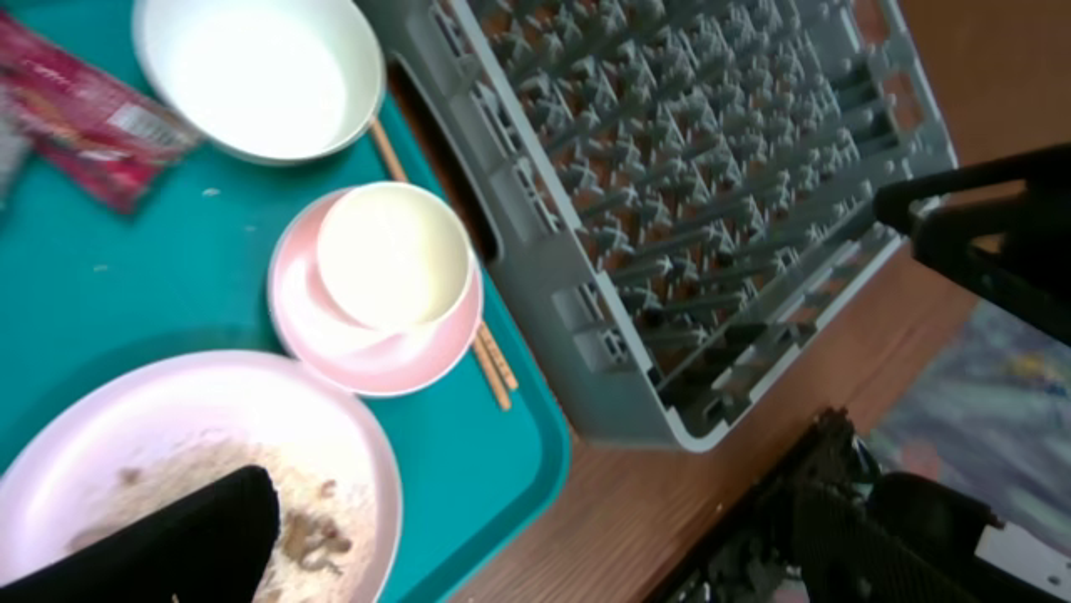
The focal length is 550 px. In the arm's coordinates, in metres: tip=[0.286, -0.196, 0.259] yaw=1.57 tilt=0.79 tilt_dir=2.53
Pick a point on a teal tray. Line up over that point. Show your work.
Teal tray: at (131, 292)
Going straight down, the gripper lands at: (316, 422)
Offset right in the picture ≈ -0.096 m
Offset up in the picture ≈ 0.067 m
Picture right, in the arm's axes = (cos(yaw), sin(yaw)) = (cos(1.57), sin(1.57)) = (0.001, 1.000)
Picture up, in the arm's axes = (-sin(yaw), cos(yaw)) = (-1.000, 0.001)
Move = offset right · picture right + offset up · picture up = -0.096 · (0.001, 1.000) + 0.067 · (-1.000, 0.001) = (-0.067, -0.096) m
New position = tip + move = (0.286, -0.196) + (-0.067, -0.096) = (0.219, -0.292) m
Distance to move = √((-0.067)² + (-0.096)²) = 0.117 m
Lined up already (within 0.02 m)? 0.117 ≥ 0.02, so no
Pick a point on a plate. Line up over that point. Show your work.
Plate: at (377, 362)
Going straight down, the gripper lands at: (316, 422)
Offset right in the picture ≈ 0.028 m
Offset up in the picture ≈ 0.034 m
Picture right, in the arm's axes = (cos(yaw), sin(yaw)) = (cos(1.57), sin(1.57)) = (0.001, 1.000)
Picture up, in the arm's axes = (-sin(yaw), cos(yaw)) = (-1.000, 0.001)
Move = offset right · picture right + offset up · picture up = 0.028 · (0.001, 1.000) + 0.034 · (-1.000, 0.001) = (-0.034, 0.028) m
New position = tip + move = (0.286, -0.196) + (-0.034, 0.028) = (0.252, -0.168) m
Distance to move = √((-0.034)² + 0.028²) = 0.044 m
Lined up already (within 0.02 m)? 0.044 ≥ 0.02, so no
